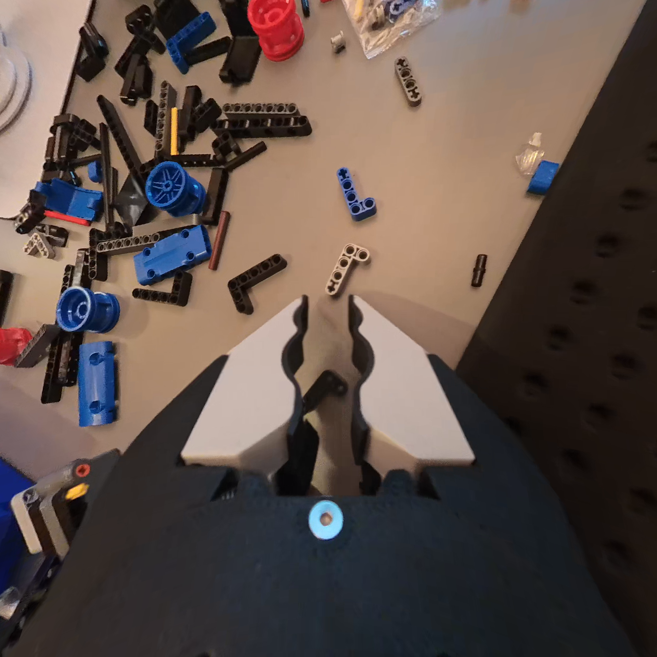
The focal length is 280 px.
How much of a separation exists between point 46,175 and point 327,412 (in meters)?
0.29

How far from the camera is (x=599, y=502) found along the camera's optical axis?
0.345 feet

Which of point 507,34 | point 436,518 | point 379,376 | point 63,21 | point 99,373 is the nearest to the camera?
point 436,518

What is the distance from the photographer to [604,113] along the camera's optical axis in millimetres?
125

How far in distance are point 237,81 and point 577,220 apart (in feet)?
0.74

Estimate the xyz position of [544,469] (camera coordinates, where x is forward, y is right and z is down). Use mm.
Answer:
(111, 87, 57)

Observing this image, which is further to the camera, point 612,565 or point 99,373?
point 99,373

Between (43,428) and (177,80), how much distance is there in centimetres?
27.9

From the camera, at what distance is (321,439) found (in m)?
0.15

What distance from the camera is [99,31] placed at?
235 millimetres

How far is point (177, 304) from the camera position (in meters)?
0.18

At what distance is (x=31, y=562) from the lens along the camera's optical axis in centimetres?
19.3

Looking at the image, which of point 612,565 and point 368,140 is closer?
point 612,565

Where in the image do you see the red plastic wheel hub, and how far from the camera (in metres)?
(275, 26), 0.169 metres

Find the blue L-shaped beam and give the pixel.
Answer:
[353, 195]

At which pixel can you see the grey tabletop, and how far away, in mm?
[409, 149], 159 mm

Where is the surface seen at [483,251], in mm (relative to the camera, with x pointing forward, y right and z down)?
(143, 81, -40)

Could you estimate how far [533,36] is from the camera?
0.15m

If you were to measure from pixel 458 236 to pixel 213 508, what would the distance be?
6.13 inches

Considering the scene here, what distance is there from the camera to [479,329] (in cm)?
13.4
